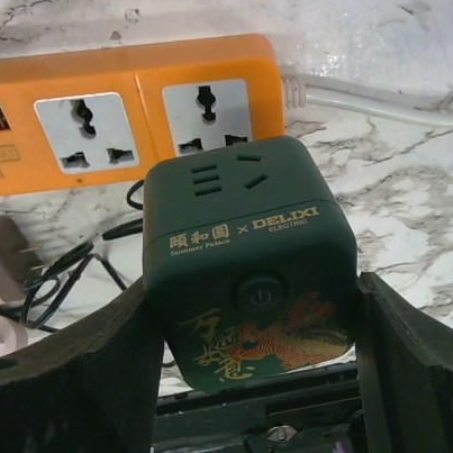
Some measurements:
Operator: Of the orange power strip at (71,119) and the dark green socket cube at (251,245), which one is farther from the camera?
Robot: The orange power strip.
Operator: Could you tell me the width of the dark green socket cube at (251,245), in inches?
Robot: About 2.1 inches.
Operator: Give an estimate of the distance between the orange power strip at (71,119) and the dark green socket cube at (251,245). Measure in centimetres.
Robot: About 11.2 centimetres.
